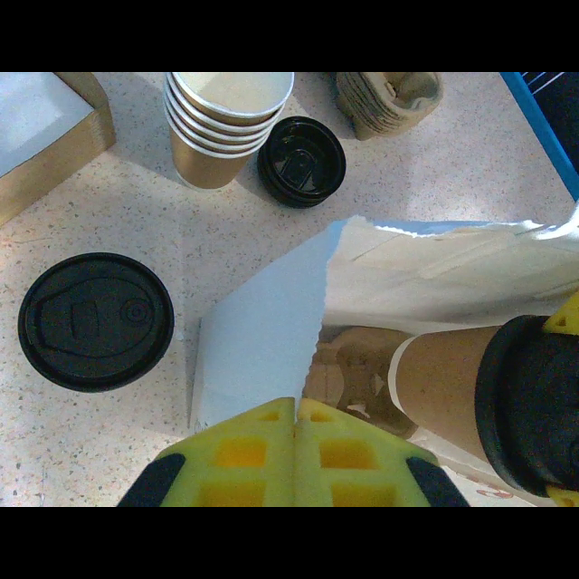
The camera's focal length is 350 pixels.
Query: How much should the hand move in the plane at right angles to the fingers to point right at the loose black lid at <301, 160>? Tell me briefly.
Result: Just 0.6cm right and 2.3cm up.
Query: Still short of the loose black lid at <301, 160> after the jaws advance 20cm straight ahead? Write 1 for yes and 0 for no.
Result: 1
